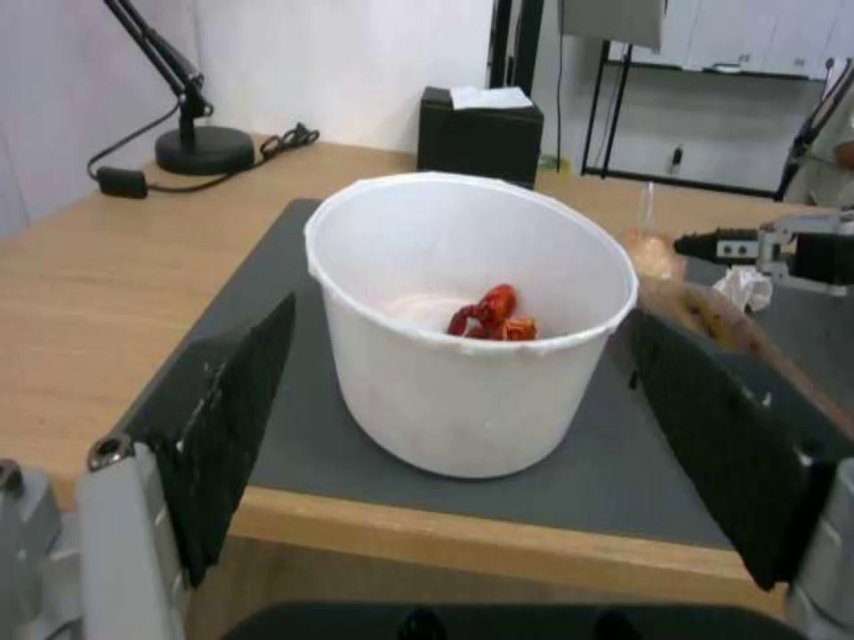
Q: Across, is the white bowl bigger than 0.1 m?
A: Yep
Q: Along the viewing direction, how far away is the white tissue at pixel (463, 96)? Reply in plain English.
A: Estimated at 0.708 m.
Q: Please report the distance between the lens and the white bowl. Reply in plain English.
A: About 0.421 m.
